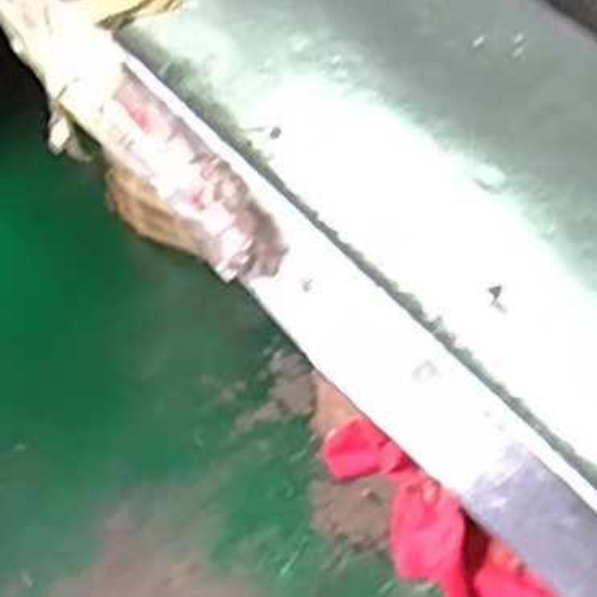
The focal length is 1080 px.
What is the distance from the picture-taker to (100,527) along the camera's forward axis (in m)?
1.167

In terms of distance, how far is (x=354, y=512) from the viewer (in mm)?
1165

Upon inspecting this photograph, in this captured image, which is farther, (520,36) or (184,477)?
(184,477)

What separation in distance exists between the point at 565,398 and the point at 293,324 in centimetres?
14.2

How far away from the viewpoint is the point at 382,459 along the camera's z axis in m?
1.182

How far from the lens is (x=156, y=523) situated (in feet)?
3.830

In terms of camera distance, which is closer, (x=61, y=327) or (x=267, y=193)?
(x=267, y=193)

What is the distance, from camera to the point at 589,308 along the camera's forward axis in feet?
1.681

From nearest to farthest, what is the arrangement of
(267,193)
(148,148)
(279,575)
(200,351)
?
(267,193) < (148,148) < (279,575) < (200,351)

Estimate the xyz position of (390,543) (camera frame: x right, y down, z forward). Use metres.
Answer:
(0.096, 0.257, 1.137)

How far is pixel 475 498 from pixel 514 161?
183 mm

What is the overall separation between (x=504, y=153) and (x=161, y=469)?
0.729 m

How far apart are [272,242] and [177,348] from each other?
0.767 m

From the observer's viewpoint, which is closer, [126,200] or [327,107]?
[327,107]

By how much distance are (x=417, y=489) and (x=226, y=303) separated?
339 millimetres

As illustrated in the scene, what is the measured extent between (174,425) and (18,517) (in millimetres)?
201

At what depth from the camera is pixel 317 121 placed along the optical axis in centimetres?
59.7

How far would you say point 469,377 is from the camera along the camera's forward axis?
491 millimetres

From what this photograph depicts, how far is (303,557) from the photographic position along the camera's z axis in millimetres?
1136

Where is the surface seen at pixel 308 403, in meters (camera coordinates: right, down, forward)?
(0.011, 0.121, 1.249)

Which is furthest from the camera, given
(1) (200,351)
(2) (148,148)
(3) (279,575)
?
(1) (200,351)

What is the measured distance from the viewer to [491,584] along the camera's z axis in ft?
3.679

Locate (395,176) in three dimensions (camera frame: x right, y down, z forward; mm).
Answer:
(50, -63, 569)
